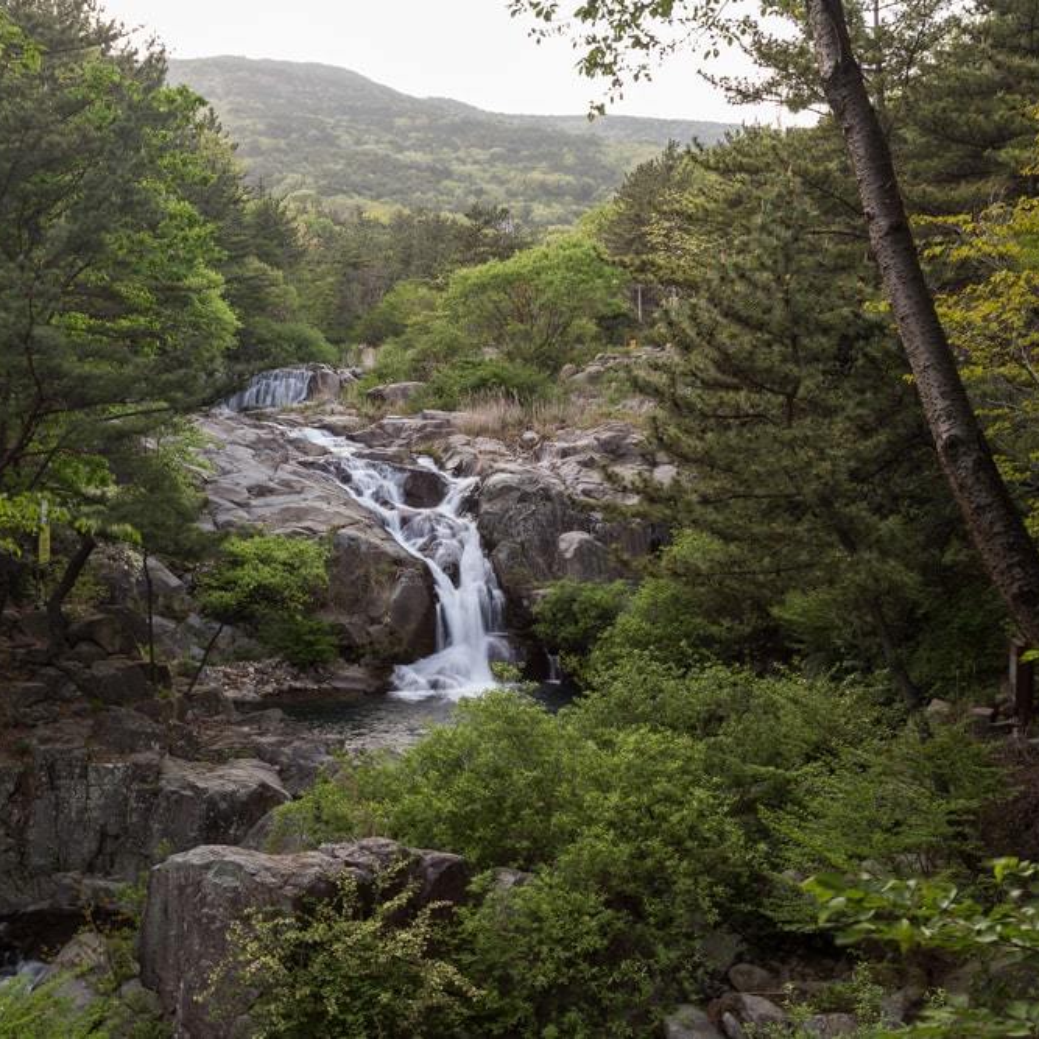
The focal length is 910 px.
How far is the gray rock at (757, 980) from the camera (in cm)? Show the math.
Opposite edges: (728, 975), (780, 981)
True size ≈ 32.9 cm
Apparent size = √((780 − 728)² + (981 − 975)²) = 52 px
Depth = focal length × true size / apparent size = 910 × 32.9 / 52 = 575.8 cm
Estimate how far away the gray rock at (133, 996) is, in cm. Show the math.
Opposite edges: (112, 1004), (160, 1004)
True size ≈ 32.1 cm
Apparent size = 160 − 112 = 48 px
Depth = focal length × true size / apparent size = 910 × 32.1 / 48 = 608.6 cm
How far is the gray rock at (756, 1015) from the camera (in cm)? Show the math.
Opposite edges: (718, 1016), (786, 1016)
True size ≈ 39.8 cm
Apparent size = 786 − 718 = 68 px
Depth = focal length × true size / apparent size = 910 × 39.8 / 68 = 532.6 cm
